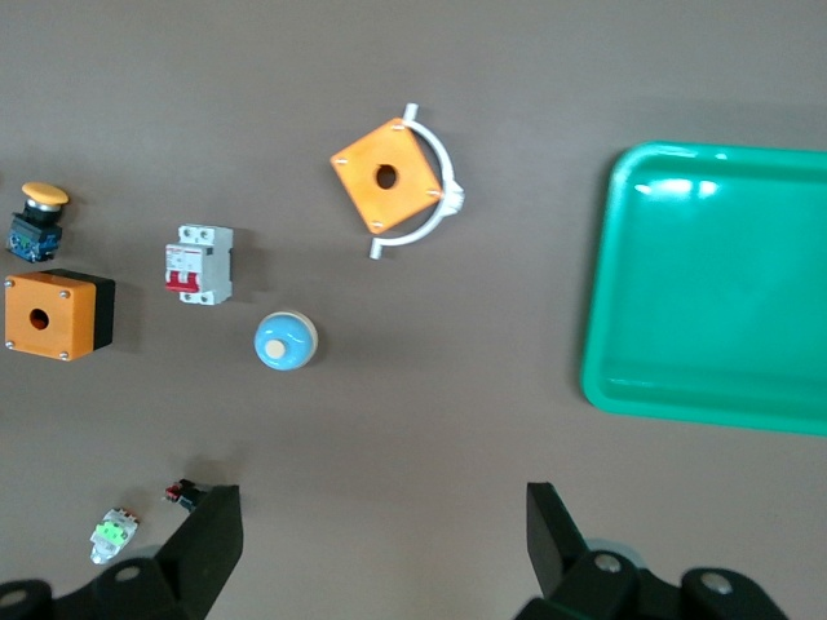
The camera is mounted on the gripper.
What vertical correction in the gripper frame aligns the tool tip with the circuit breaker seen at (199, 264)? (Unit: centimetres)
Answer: 6.9 cm up
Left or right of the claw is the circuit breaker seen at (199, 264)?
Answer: Left
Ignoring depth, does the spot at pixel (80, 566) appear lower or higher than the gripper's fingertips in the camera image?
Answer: Lower
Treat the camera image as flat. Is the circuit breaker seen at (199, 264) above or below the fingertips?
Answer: Above
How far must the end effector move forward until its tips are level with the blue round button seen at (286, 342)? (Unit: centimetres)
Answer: 35.0 cm
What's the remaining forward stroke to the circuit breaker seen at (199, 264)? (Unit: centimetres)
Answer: 32.3 cm
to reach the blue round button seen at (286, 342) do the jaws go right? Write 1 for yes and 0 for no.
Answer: 0
